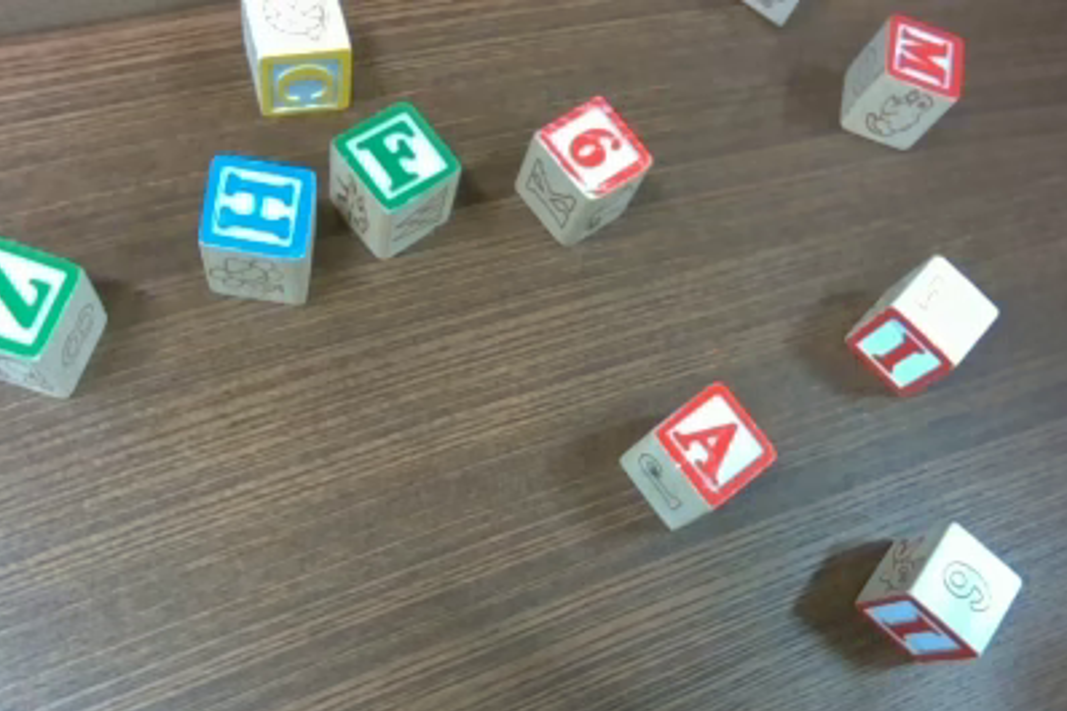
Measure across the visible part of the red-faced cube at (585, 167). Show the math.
Real span ≈ 4.0 cm
Endpoints: (532, 211), (629, 131)
Apparent span = √((629 − 532)² + (211 − 131)²) = 126 px
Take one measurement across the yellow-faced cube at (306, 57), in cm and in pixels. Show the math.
Real span ≈ 3.0 cm
Endpoints: (250, 57), (349, 57)
Apparent span = 349 − 250 = 99 px
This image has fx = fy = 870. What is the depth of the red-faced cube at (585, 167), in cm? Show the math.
Depth = focal length × real span / apparent span = 870 × 4.0 / 126 = 27.6 cm
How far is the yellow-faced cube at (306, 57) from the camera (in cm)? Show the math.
Depth = focal length × real span / apparent span = 870 × 3.0 / 99 = 26.4 cm
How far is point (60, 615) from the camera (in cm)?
23.7
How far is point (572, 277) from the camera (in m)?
0.295
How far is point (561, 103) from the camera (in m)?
0.313
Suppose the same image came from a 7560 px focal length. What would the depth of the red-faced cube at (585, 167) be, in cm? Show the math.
Depth = focal length × real span / apparent span = 7560 × 4.0 / 126 = 240.0 cm
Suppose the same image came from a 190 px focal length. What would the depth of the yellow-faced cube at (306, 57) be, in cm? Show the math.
Depth = focal length × real span / apparent span = 190 × 3.0 / 99 = 5.8 cm
